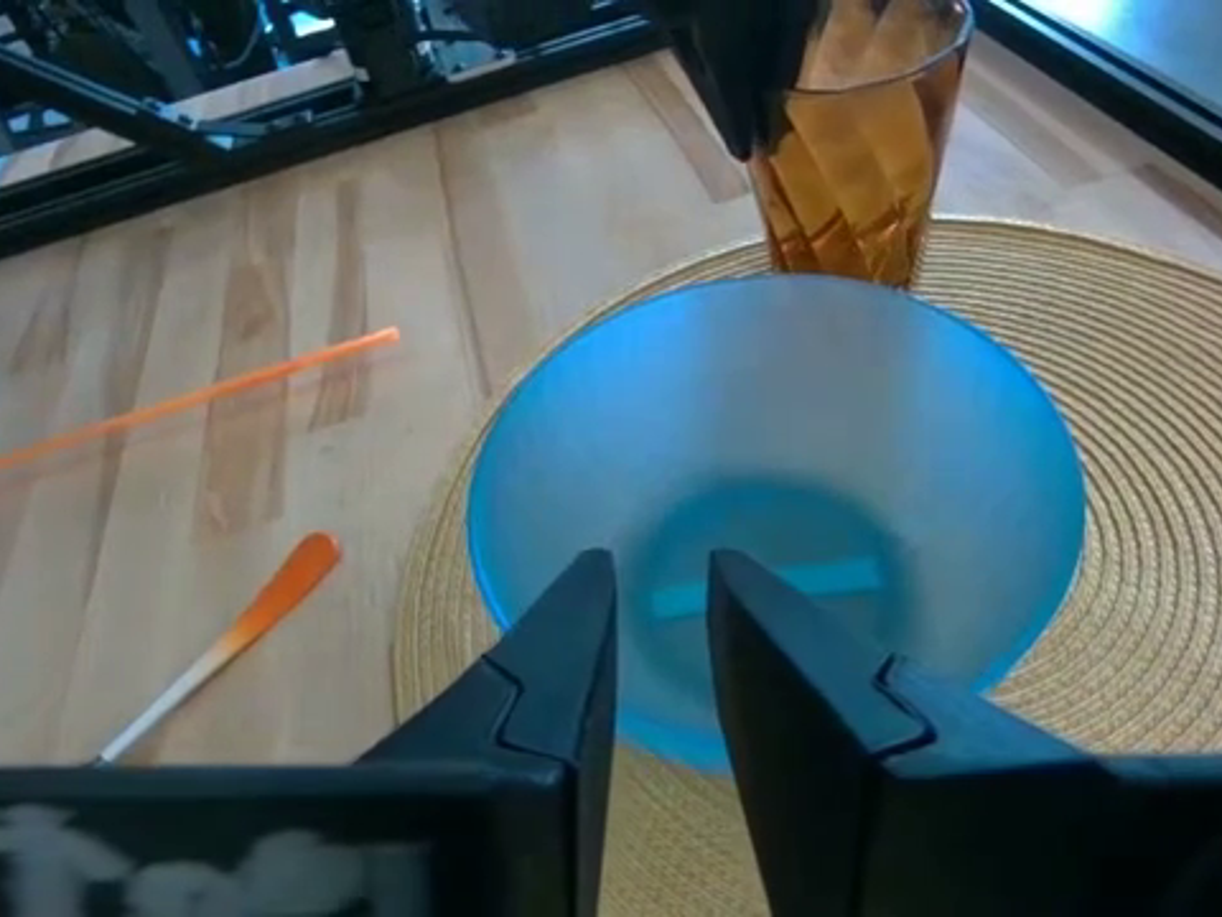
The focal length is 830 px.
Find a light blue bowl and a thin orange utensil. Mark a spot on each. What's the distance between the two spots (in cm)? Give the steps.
Light blue bowl: pixel (782, 419), depth ~ 31.2 cm
Thin orange utensil: pixel (316, 551), depth ~ 34.1 cm
Difference in the image plane ~ 19.3 cm
Depth difference = 34.1 - 31.2 = 2.9 cm
Total distance = sqrt(difference in the image plane**2 + depth difference**2) = sqrt(19.3**2 + 2.9**2) = 19.5 cm
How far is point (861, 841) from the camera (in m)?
0.063
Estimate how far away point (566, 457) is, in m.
0.289
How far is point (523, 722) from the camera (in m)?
0.063
